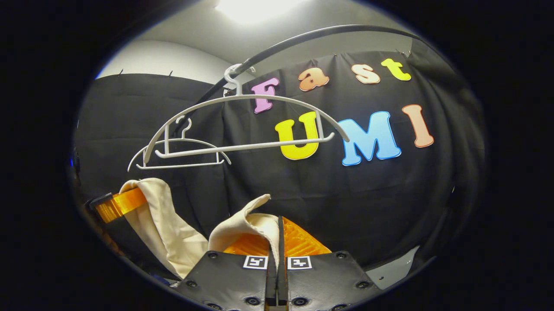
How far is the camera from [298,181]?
0.79 metres

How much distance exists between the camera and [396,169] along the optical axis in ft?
1.75

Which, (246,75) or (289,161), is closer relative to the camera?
(289,161)

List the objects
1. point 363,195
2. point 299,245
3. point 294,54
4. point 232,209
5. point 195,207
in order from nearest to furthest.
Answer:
1. point 299,245
2. point 363,195
3. point 195,207
4. point 232,209
5. point 294,54

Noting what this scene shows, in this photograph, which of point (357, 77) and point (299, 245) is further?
point (357, 77)

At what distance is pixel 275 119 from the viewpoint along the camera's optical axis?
95.3 cm

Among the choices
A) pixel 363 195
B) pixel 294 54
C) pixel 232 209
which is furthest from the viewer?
pixel 294 54

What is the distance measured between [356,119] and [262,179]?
2.413 ft

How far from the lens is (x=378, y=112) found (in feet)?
1.96

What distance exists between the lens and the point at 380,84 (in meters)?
0.58

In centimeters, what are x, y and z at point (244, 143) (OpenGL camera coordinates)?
(-27.3, 13.8, -106.9)

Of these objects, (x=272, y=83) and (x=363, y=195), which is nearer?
(x=363, y=195)

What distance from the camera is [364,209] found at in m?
0.60

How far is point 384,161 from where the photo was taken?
57.4 cm

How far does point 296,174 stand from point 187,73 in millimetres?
2260

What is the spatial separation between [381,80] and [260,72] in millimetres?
2377

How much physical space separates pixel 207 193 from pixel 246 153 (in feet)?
1.50

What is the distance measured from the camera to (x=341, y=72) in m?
0.72

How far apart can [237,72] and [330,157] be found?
652 millimetres

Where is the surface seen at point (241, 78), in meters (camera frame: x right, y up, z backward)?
(-0.696, 1.715, -2.131)

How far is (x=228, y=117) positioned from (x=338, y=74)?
3.228ft

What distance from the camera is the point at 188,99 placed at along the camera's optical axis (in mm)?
886

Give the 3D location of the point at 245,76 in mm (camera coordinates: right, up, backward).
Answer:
(-644, 1813, -2201)
